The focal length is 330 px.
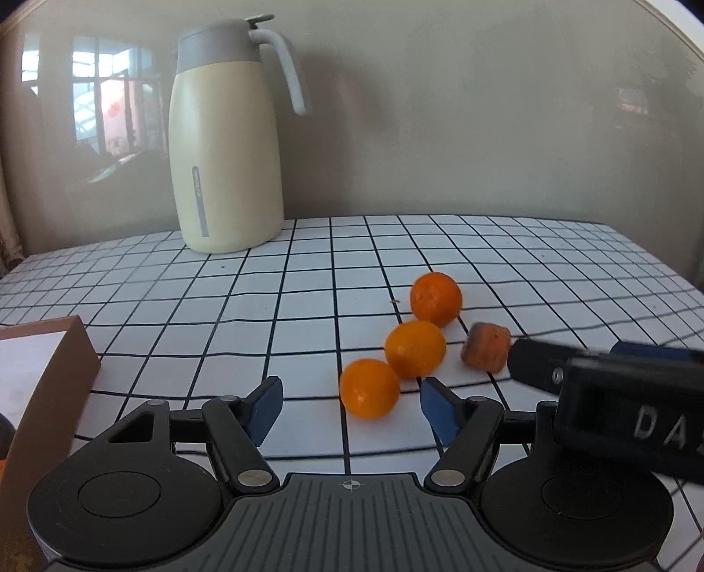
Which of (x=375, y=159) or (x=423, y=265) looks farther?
(x=375, y=159)

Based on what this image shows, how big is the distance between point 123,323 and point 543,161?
0.620 meters

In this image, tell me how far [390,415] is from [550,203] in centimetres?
51.4

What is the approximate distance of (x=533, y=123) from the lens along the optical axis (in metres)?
0.416

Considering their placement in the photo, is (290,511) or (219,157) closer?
(290,511)

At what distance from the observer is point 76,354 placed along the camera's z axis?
0.161 m

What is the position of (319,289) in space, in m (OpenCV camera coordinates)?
(-0.028, -0.013, 0.286)

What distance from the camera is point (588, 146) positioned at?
0.431 m

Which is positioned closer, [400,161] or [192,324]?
[192,324]

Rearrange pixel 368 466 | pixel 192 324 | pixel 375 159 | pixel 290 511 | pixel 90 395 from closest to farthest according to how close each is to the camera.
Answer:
pixel 290 511, pixel 368 466, pixel 90 395, pixel 192 324, pixel 375 159

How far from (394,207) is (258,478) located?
46.6cm

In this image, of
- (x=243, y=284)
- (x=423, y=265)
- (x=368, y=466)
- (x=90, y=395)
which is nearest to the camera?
(x=368, y=466)

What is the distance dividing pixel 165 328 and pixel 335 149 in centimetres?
33.3

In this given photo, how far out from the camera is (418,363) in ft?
0.594

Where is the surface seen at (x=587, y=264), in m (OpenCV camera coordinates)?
(0.296, -0.050, 0.334)

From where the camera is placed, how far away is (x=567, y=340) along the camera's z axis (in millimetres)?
216

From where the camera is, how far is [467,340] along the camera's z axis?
0.633 feet

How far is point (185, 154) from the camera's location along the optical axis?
29.2 centimetres

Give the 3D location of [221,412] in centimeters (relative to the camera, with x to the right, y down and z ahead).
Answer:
(-3.7, 3.1, 8.6)

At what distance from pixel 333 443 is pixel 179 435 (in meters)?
0.094

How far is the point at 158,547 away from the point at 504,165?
56.5cm

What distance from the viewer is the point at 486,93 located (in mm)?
394

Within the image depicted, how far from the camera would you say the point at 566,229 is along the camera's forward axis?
1.418 ft
